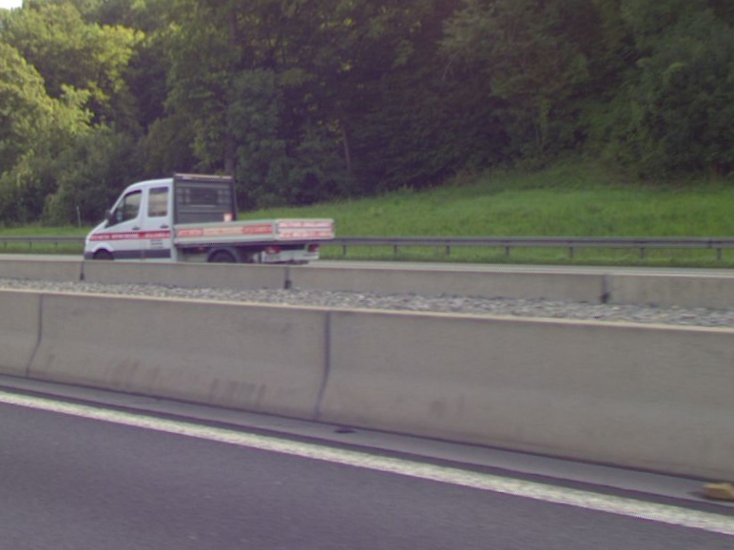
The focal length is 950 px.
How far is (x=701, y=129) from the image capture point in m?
41.3

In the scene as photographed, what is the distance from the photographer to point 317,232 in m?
18.1

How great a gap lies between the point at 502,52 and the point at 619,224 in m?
15.7

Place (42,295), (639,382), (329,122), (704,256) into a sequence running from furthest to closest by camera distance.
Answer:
(329,122)
(704,256)
(42,295)
(639,382)

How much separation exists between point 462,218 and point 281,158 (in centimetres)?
1805

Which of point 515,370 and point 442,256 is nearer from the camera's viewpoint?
point 515,370

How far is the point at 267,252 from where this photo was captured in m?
18.7

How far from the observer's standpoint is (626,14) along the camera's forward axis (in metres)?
45.3

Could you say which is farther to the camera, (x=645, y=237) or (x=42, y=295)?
(x=645, y=237)

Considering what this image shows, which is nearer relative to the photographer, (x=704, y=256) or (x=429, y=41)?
(x=704, y=256)

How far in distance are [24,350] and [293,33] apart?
48.5m

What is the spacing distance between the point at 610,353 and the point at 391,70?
47.9 meters

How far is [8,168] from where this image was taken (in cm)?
7271

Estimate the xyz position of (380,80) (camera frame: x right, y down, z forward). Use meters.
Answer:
(0.77, -12.32, 61.94)

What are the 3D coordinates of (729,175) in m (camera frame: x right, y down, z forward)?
(14.19, -3.95, 40.81)

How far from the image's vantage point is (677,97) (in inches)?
1629

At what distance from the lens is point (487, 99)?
5133 centimetres

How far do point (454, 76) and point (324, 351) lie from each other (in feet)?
164

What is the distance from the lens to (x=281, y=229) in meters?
18.5

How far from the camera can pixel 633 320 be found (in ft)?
25.4

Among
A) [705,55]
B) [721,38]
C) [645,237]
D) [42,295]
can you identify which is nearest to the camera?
[42,295]

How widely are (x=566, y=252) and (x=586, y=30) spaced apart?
22134 mm

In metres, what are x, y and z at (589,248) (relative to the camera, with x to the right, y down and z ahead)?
(6.40, -0.80, 29.47)
